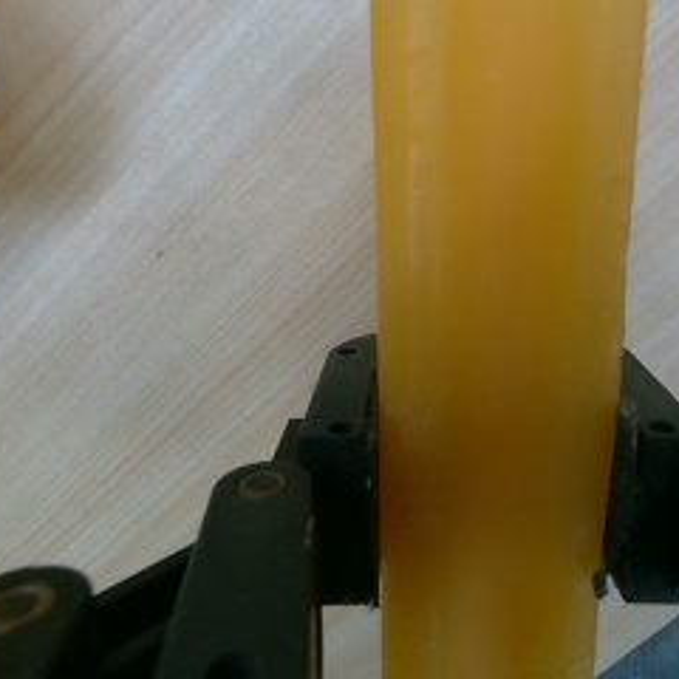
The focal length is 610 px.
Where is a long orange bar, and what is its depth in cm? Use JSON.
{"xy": [505, 74], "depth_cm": 6.7}
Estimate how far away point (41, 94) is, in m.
0.143
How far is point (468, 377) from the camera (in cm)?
7.4
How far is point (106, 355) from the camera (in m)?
0.159
